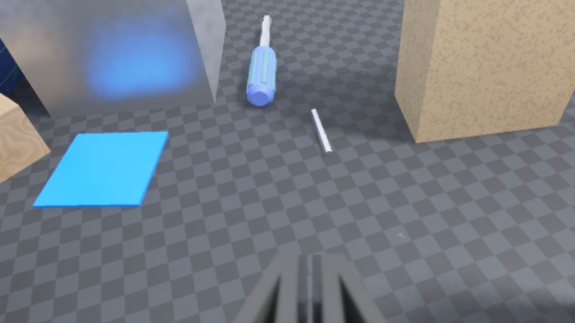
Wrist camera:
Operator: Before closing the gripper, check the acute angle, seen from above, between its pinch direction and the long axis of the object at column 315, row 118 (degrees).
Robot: 78
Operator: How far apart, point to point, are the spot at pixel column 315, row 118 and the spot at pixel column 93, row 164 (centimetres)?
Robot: 13.4
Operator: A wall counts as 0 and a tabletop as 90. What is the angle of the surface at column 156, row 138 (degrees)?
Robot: 90
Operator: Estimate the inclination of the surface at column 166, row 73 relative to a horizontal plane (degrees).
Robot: 90
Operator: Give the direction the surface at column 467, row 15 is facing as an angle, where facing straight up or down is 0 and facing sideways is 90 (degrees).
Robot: 90
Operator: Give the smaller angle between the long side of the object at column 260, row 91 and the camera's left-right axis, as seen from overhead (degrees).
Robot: 89
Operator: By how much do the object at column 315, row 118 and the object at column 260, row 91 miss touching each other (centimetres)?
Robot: 2.6
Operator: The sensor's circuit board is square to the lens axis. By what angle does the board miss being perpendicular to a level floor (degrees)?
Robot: 44
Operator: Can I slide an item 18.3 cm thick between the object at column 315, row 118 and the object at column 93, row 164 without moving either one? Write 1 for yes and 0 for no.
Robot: 0
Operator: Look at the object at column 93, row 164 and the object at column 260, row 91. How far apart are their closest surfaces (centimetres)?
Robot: 5.4
